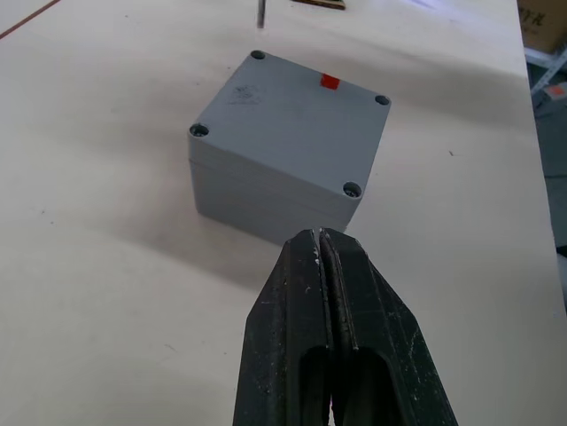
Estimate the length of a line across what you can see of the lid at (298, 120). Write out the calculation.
Physical size ~ 7.5 cm
Opposite edges: (219, 91), (376, 150)
Size in the image = sqrt((376 - 219)**2 + (150 - 91)**2) = 168 px
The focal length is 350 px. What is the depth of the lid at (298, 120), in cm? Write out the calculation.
Depth = focal length * physical size / size in the image = 350 * 7.5 / 168 = 15.6 cm
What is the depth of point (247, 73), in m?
0.169
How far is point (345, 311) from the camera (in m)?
0.064
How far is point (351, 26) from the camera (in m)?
0.312
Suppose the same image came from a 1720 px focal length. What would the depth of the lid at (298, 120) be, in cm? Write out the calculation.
Depth = focal length * physical size / size in the image = 1720 * 7.5 / 168 = 76.8 cm
